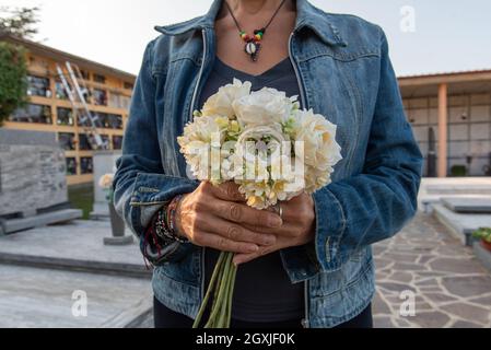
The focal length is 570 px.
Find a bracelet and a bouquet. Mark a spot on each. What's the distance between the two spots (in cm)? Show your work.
Bracelet: pixel (168, 223), depth ≈ 85.3 cm
Bouquet: pixel (256, 161), depth ≈ 69.3 cm
Offset in the image plane ≈ 15.5 cm
Depth offset = 85.3 - 69.3 = 16.0 cm
Total distance = √(offset in the image plane² + depth offset²) = √(15.5² + 16.0²) = 22.3 cm
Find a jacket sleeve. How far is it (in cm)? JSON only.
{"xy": [375, 183], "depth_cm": 87.1}
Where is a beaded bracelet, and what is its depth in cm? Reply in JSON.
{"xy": [173, 217], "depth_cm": 84.3}
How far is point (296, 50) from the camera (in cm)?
93.4
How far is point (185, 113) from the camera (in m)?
0.94
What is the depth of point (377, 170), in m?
0.92
